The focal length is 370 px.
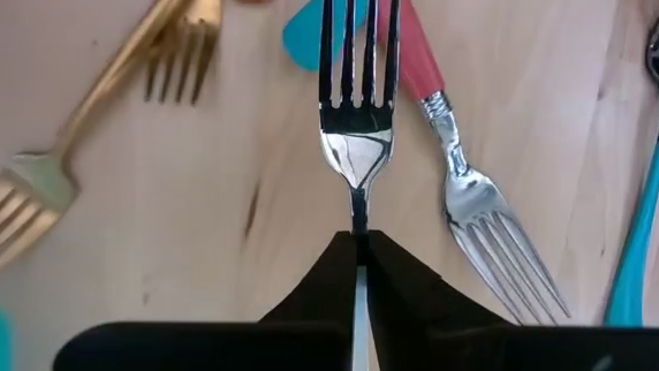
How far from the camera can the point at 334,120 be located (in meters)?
0.10

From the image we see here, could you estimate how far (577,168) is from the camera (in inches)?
6.39

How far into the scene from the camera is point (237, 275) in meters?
0.15

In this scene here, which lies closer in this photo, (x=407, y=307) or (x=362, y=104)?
(x=407, y=307)

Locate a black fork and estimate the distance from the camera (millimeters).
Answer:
(356, 108), 101 millimeters

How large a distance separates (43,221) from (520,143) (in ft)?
0.62

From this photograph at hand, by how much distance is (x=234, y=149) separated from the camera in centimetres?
14.1

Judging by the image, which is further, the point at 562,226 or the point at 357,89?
the point at 562,226

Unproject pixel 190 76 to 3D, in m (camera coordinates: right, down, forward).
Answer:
(-0.051, -0.040, 0.134)

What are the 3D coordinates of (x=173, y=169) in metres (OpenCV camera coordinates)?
(-0.059, -0.006, 0.139)

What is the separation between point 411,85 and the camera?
141 millimetres

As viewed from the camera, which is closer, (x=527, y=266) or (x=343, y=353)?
(x=343, y=353)

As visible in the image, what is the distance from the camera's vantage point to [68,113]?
13.1 centimetres

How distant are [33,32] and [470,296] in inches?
7.79

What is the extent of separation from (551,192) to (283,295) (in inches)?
4.83

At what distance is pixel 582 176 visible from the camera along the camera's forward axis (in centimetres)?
16.3

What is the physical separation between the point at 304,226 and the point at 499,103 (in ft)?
0.31

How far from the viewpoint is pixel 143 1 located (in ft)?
0.42
